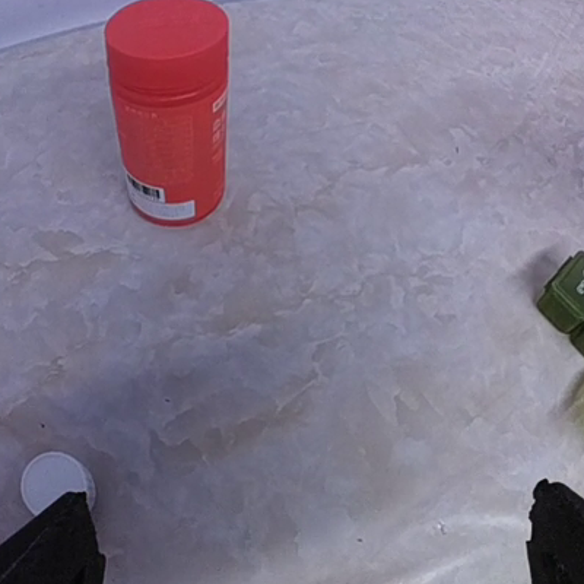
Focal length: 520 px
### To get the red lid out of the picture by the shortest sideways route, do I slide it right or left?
left

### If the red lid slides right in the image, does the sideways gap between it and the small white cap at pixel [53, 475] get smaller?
no

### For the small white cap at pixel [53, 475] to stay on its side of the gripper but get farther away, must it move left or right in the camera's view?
left

